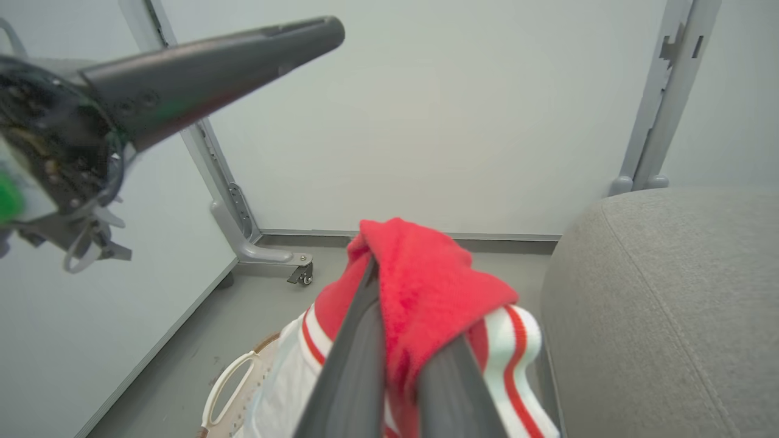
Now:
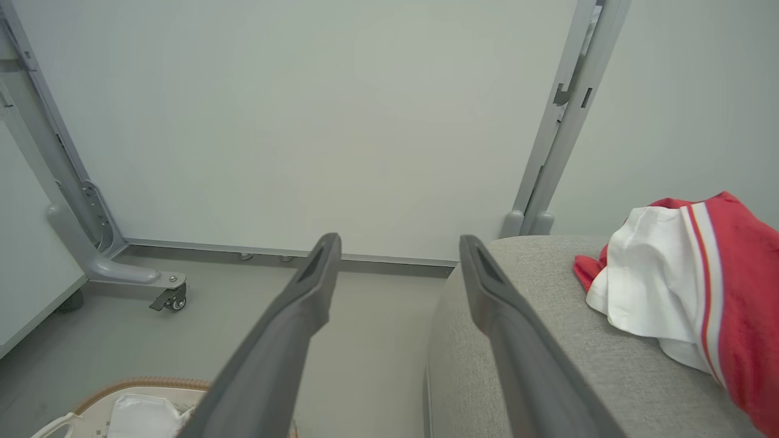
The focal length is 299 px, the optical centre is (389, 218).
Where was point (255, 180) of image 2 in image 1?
[364, 170]
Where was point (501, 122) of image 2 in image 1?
[602, 85]
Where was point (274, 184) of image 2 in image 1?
[380, 172]
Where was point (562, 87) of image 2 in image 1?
[669, 40]
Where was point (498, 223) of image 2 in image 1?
[604, 190]
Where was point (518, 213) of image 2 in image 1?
[626, 178]
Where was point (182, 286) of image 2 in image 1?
[310, 264]
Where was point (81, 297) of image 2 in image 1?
[232, 277]
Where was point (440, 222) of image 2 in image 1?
[540, 196]
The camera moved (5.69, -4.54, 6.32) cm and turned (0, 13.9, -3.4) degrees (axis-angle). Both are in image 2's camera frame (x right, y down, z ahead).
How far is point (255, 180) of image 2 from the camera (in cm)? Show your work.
In image 1: (364, 170)
Lens distortion: small
With the camera's turn undone = (364, 170) rotated by (0, -13.9, 3.4) degrees = (291, 164)
Disparity in x = 291 - 255 = 36 px
Pixels from centre = 291 - 389 = -98 px
Depth = (focal length * move right - pixels from centre * move ahead) / disparity = (299 * 5.69 - (-98) * 6.32) / 36 = (1701.31 - (-619.36)) / 36 = 2320.67 / 36 = 64.5 cm
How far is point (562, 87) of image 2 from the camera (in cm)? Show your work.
In image 1: (669, 40)
Lens distortion: too large to triangulate
Depth by eye ~ 52.1 cm
